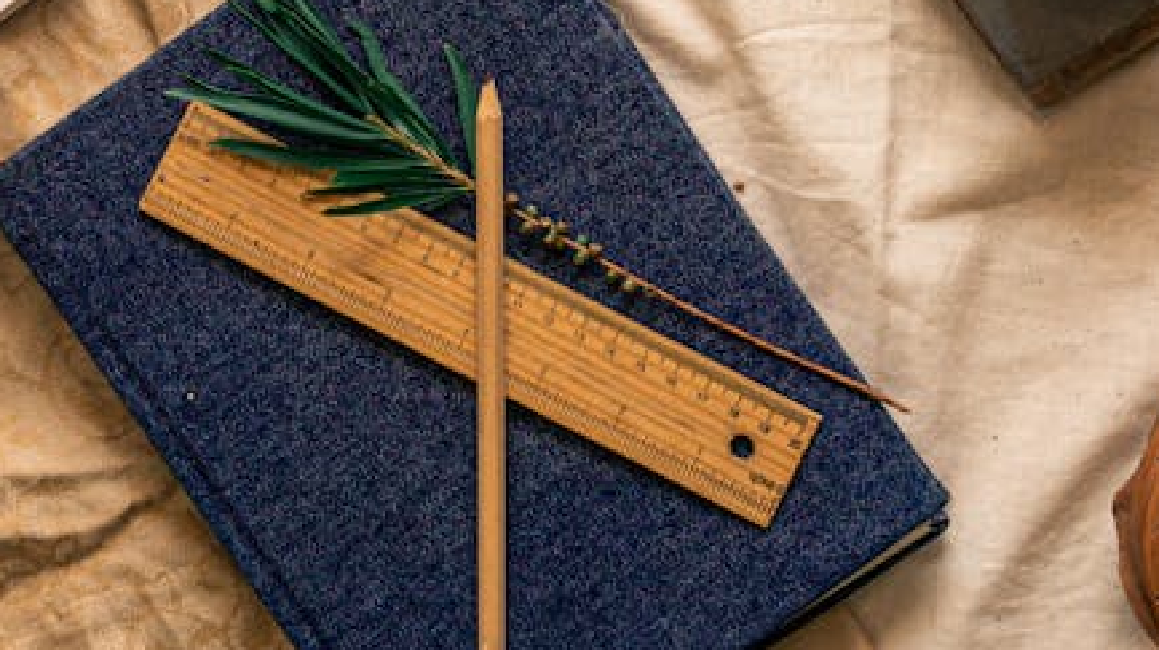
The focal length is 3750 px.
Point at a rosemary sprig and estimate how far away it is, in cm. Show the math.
Pixel: (405, 148)
Opposite edges: (218, 57), (903, 405)
Apparent span = √((903 - 218)² + (405 - 57)²) = 768 px
Physical span ≈ 22.1 cm
Depth = focal length · physical span / apparent span = 3750 · 22.1 / 768 = 107.9 cm
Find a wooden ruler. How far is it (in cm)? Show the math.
Pixel: (440, 325)
Opposite edges: (161, 164), (793, 469)
Apparent span = √((793 - 161)² + (469 - 164)²) = 702 px
Physical span ≈ 20.1 cm
Depth = focal length · physical span / apparent span = 3750 · 20.1 / 702 = 107.4 cm
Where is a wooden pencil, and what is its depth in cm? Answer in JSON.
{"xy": [491, 373], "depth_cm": 107.1}
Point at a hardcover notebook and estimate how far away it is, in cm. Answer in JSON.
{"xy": [397, 421], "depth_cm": 108.1}
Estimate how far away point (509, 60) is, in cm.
108.8
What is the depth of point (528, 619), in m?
1.074
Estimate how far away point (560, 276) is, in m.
1.080
